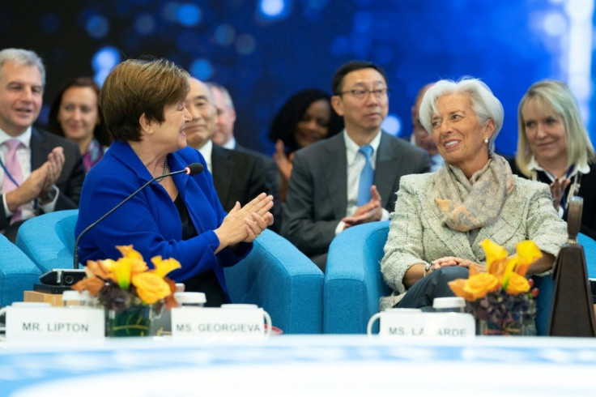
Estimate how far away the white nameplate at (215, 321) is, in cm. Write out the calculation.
Endpoints: (171, 322), (271, 321)
Actual size ≈ 24.4 cm
Size in the image = √((271 − 171)² + (322 − 321)²) = 100 px
Focal length ≈ 2110 px
Depth = focal length × actual size / size in the image = 2110 × 24.4 / 100 = 514.8 cm
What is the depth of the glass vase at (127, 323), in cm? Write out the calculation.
Endpoints: (105, 321), (150, 321)
Actual size ≈ 11.1 cm
Size in the image = 150 − 105 = 45 px
Depth = focal length × actual size / size in the image = 2110 × 11.1 / 45 = 520.5 cm
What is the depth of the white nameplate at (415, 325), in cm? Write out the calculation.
Endpoints: (368, 321), (475, 324)
Actual size ≈ 26.5 cm
Size in the image = √((475 − 368)² + (324 − 321)²) = 107 px
Depth = focal length × actual size / size in the image = 2110 × 26.5 / 107 = 522.6 cm
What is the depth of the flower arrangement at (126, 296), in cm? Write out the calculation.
Endpoints: (72, 287), (176, 287)
Actual size ≈ 25.3 cm
Size in the image = 176 − 72 = 104 px
Depth = focal length × actual size / size in the image = 2110 × 25.3 / 104 = 513.3 cm
